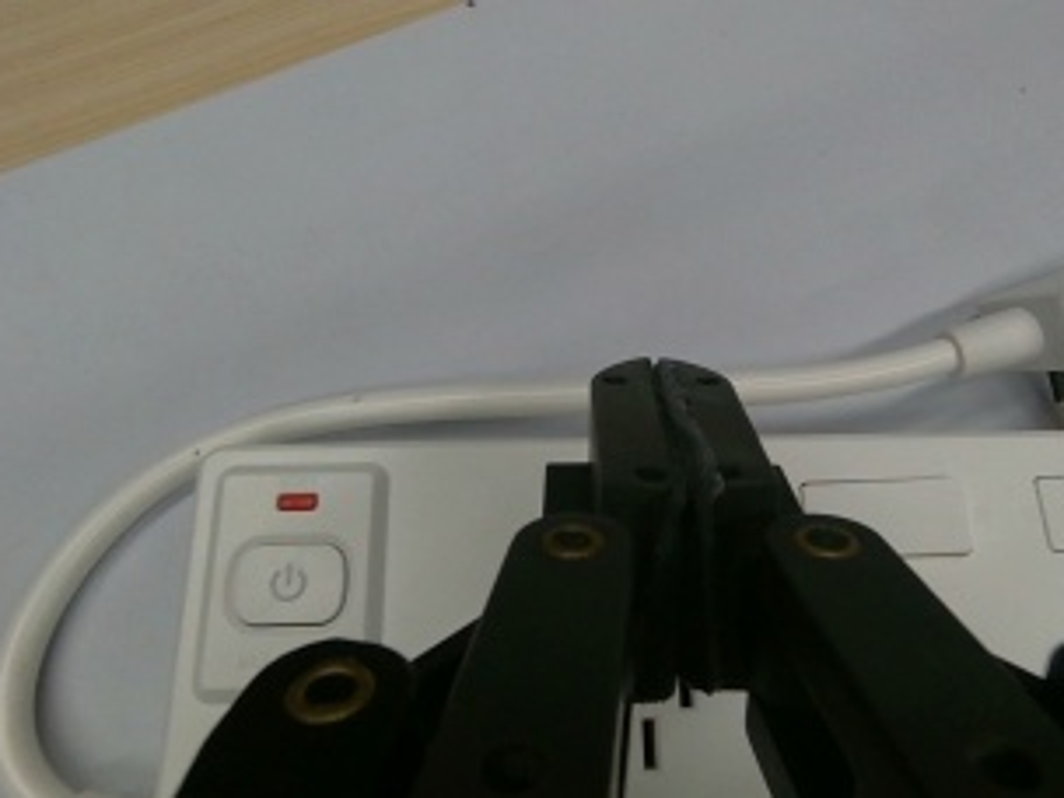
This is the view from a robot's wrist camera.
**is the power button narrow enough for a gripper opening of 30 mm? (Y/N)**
Y.

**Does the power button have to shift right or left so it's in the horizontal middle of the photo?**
Right.

